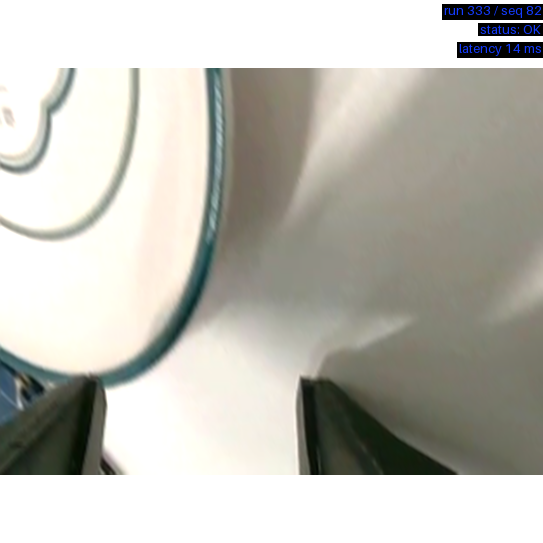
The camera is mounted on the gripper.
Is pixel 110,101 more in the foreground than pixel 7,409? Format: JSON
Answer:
{"value": true}
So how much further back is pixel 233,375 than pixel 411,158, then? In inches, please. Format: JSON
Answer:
{"value_in": 2.0}
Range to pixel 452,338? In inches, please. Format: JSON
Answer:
{"value_in": 4.8}
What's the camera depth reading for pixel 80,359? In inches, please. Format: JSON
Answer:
{"value_in": 7.1}
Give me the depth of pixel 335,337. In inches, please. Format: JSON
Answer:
{"value_in": 5.5}
